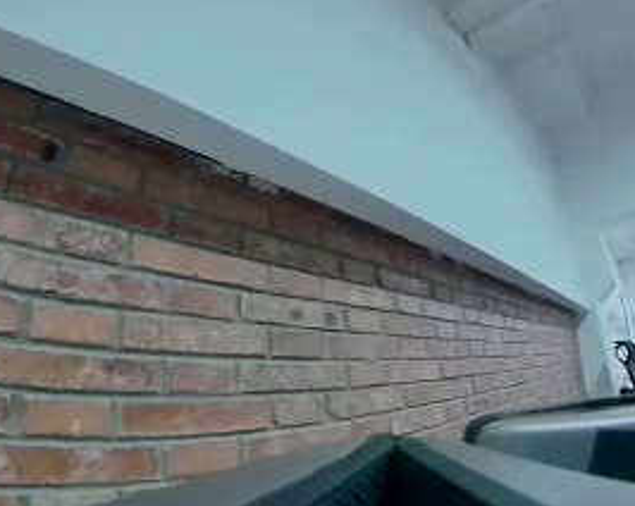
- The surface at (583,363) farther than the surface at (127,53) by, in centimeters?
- 167.8 cm
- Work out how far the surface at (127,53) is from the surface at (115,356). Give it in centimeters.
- 40.4 cm
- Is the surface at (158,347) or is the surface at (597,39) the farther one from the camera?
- The surface at (597,39)
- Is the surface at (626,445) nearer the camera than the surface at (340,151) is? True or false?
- True
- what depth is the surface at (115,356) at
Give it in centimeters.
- 46.5 cm
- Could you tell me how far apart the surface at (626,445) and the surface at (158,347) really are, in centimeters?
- 54.3 cm
